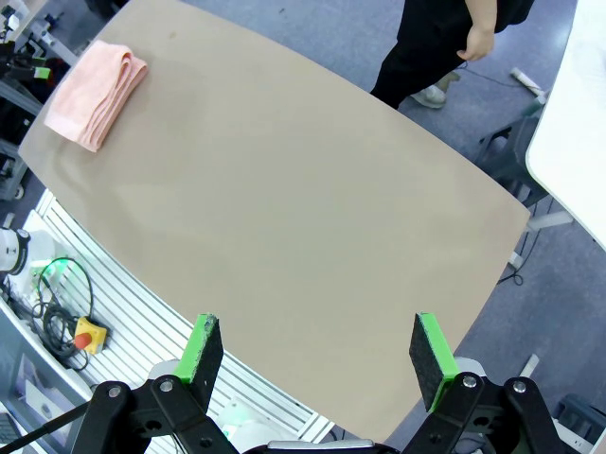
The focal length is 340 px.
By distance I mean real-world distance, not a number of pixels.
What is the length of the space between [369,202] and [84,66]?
77.2 centimetres

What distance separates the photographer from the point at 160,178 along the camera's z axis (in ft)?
2.240

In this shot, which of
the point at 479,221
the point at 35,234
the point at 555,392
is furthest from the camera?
the point at 555,392

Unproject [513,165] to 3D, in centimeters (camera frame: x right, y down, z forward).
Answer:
(82.9, -27.0, 116.9)

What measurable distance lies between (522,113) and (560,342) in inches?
51.32

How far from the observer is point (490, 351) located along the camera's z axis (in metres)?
1.468

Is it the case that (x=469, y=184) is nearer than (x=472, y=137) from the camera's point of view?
Yes

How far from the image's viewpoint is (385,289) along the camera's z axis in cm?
64.3

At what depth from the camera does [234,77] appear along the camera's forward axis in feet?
2.296

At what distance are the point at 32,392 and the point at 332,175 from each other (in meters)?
1.065

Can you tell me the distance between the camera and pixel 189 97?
2.294 feet

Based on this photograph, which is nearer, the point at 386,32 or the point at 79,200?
the point at 79,200

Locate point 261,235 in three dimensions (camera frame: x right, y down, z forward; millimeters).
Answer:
(-83, 4, 662)

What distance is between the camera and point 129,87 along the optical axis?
0.689 meters

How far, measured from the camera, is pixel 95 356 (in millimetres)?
794

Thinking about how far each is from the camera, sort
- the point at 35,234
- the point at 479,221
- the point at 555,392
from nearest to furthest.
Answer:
the point at 479,221 < the point at 35,234 < the point at 555,392

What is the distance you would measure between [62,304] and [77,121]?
20.69 inches

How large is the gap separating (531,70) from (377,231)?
6.175 feet

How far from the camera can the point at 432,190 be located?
65.9 centimetres

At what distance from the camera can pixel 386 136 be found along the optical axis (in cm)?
67.4

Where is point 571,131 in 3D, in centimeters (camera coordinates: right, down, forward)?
(68.1, -25.8, 65.9)

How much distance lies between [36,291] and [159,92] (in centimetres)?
65.9
